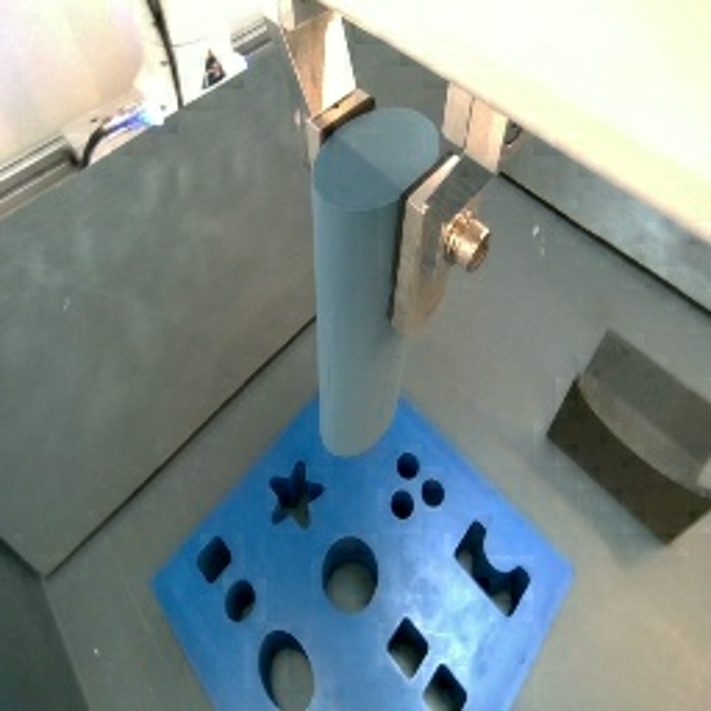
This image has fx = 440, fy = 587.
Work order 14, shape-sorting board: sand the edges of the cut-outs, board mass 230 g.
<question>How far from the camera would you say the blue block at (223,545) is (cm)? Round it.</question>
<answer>35</answer>
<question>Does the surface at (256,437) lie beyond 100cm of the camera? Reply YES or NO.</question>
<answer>NO</answer>
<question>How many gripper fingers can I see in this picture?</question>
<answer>Two fingers</answer>
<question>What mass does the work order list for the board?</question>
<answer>The work order lists a board mass of 230 g.</answer>
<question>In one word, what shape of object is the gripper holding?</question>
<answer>Cylinder</answer>
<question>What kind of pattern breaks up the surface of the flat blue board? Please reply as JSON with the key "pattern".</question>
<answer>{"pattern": "cut-out holes in various shapes"}</answer>
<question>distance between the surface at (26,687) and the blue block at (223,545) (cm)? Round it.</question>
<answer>15</answer>
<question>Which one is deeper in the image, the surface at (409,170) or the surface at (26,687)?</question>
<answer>surface at (26,687)</answer>
